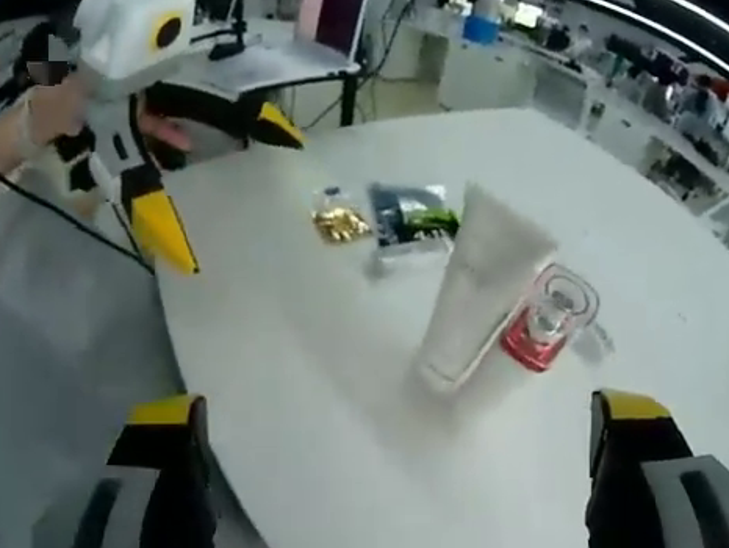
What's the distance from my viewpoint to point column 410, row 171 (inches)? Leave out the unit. 21.3
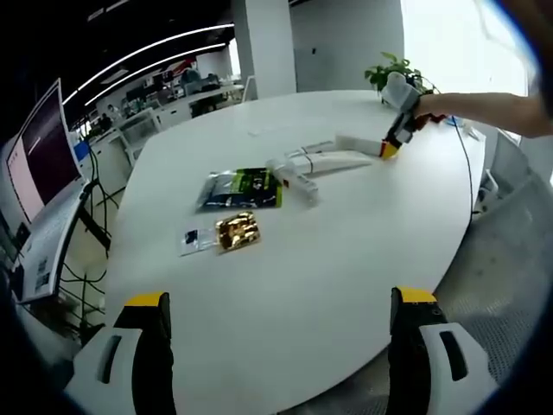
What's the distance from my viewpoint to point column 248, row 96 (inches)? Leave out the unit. 67.5
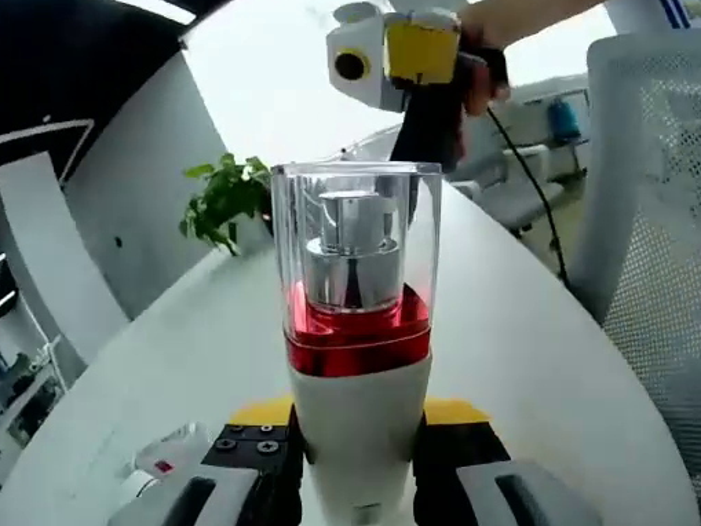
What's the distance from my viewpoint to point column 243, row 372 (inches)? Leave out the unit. 11.9
